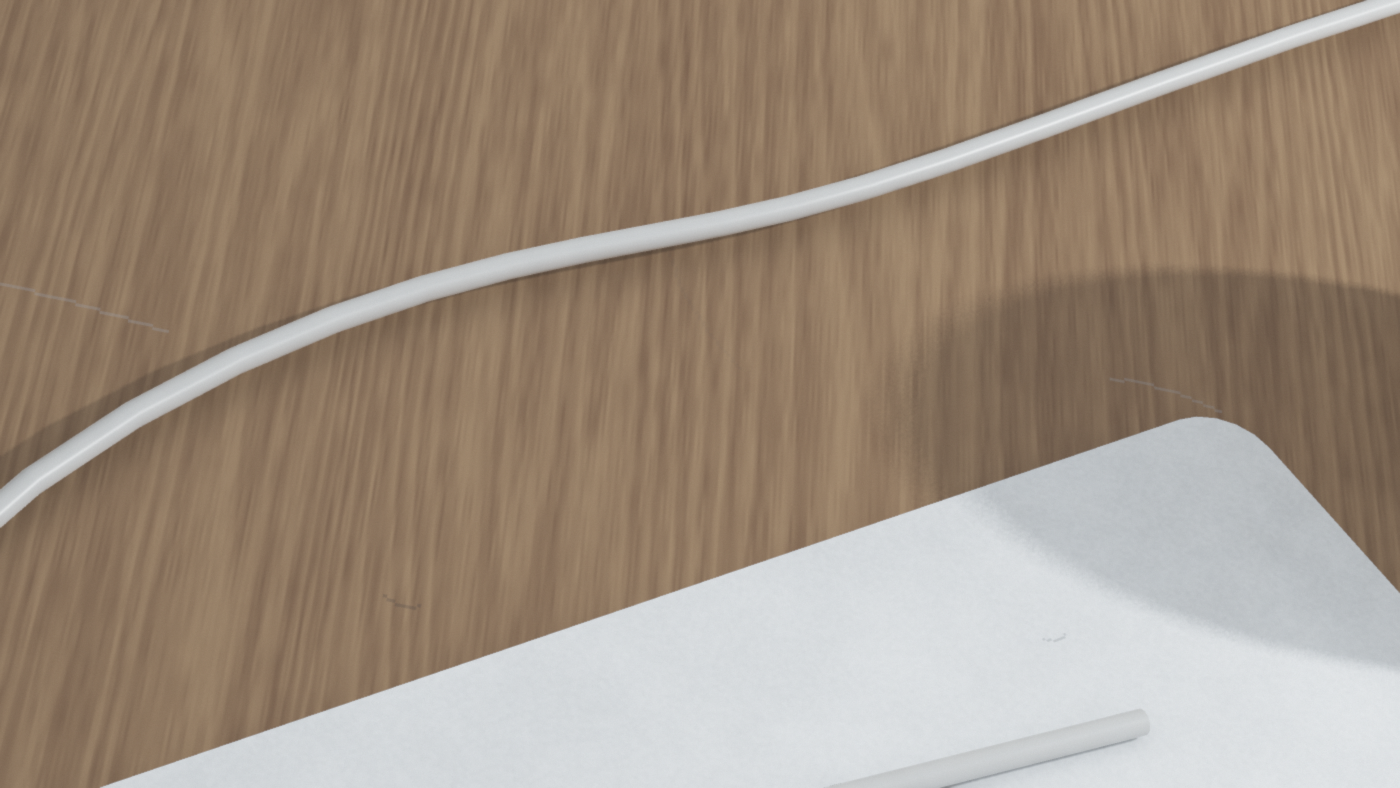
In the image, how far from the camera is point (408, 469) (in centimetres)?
44.2

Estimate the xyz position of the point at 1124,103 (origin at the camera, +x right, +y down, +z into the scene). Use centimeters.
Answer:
(6.0, -4.1, 51.7)

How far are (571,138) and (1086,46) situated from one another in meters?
0.085

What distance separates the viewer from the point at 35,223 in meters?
0.457

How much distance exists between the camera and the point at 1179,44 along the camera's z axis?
0.537m

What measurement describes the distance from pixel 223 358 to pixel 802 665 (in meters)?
0.079

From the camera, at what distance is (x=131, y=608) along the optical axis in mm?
417

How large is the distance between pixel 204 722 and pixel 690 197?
116 mm

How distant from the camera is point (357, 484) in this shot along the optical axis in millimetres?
438

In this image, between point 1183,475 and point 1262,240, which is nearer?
point 1183,475

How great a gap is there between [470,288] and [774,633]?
2.48 inches

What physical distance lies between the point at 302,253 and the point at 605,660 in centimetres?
7.5

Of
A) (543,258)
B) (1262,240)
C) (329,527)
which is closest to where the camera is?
(329,527)

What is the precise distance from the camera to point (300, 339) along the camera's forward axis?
44.6 centimetres

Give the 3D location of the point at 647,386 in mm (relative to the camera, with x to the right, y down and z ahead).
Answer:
(-7, -1, 461)

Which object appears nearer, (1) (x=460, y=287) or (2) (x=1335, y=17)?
(1) (x=460, y=287)

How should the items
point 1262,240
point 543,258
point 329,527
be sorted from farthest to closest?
point 1262,240 > point 543,258 > point 329,527

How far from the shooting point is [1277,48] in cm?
53.4

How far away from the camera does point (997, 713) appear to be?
1.418 feet

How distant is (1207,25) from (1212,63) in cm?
1.7

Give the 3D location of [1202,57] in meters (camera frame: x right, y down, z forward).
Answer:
(0.072, -0.049, 0.527)

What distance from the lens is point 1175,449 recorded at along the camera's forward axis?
0.471 m
